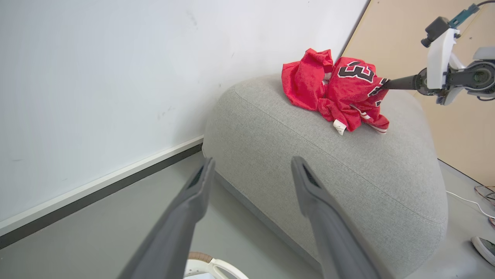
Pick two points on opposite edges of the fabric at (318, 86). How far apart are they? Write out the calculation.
Real size ≈ 21.9 cm
Edge pixels: (281, 75), (379, 106)
Apparent size = √((379 − 281)² + (106 − 75)²) = 103 px
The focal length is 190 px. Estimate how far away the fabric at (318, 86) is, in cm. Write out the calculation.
Depth = focal length × real size ÷ apparent size = 190 × 21.9 ÷ 103 = 40.4 cm
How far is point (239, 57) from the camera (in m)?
0.602
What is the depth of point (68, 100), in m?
0.316
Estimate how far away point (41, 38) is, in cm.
24.5
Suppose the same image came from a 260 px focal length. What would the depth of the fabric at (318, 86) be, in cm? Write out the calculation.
Depth = focal length × real size ÷ apparent size = 260 × 21.9 ÷ 103 = 55.3 cm
